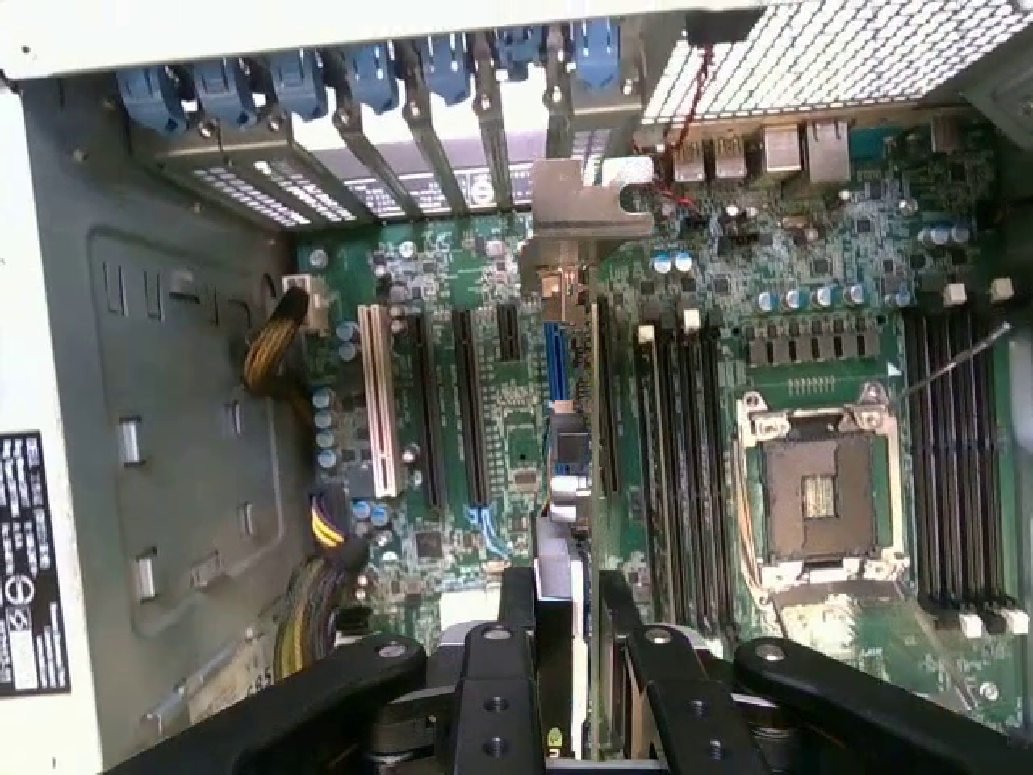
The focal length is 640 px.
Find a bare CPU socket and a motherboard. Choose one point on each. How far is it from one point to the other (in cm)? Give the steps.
Bare CPU socket: pixel (827, 486), depth ≈ 29.1 cm
Motherboard: pixel (775, 291), depth ≈ 28.8 cm
Gap across the image ≈ 9.3 cm
Depth gap = 29.1 - 28.8 = 0.3 cm
Distance = sqrt(gap across the image^2 + depth gap^2) = sqrt(9.3^2 + 0.3^2) = 9.3 cm
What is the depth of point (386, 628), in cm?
30.0
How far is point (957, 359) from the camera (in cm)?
28.3
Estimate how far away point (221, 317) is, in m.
0.236
